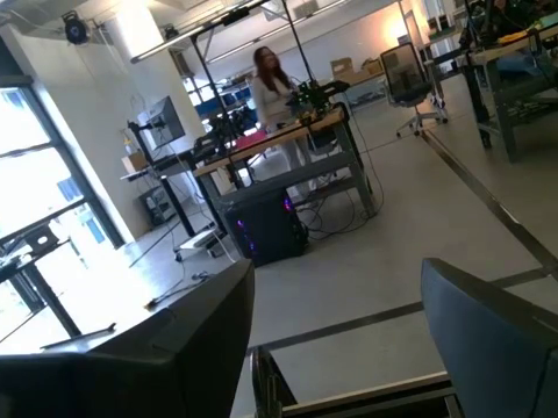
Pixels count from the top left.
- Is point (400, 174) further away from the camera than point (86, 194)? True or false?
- false
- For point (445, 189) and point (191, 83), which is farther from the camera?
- point (191, 83)
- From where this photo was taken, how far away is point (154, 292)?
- roughly 3.28 m
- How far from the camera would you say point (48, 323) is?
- roughly 3.48 m
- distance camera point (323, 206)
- roughly 3.59 m
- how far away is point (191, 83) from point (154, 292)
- roughly 3.30 m
